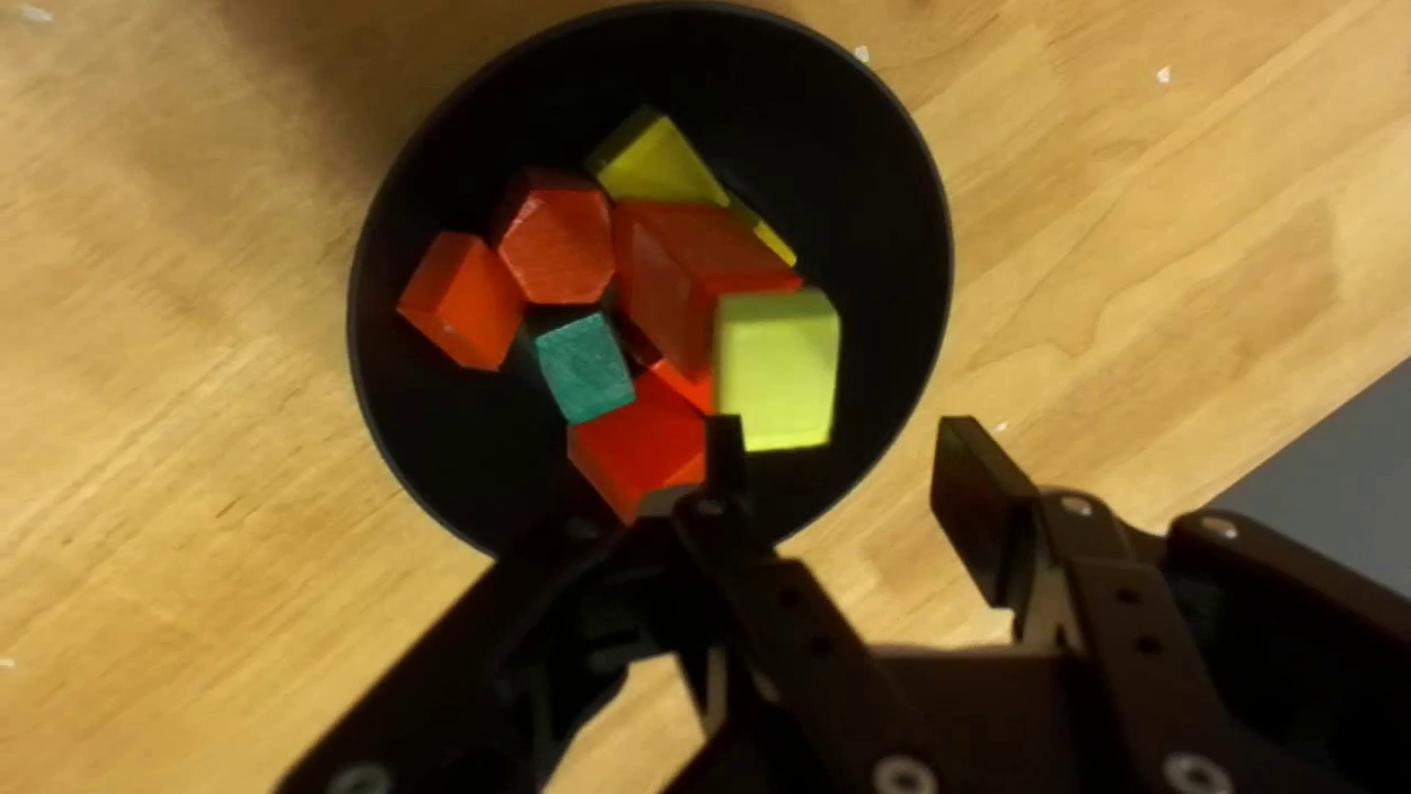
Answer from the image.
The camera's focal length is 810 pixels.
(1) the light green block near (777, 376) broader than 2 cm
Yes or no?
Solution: Yes
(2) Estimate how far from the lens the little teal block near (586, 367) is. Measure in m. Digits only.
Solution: 0.250
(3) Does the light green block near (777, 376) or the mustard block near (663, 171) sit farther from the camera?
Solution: mustard block
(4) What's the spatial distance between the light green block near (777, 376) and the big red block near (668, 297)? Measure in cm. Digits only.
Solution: 4.0
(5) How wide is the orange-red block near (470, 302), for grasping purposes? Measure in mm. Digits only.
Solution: 34
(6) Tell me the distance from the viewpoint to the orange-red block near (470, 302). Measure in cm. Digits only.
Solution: 22.8
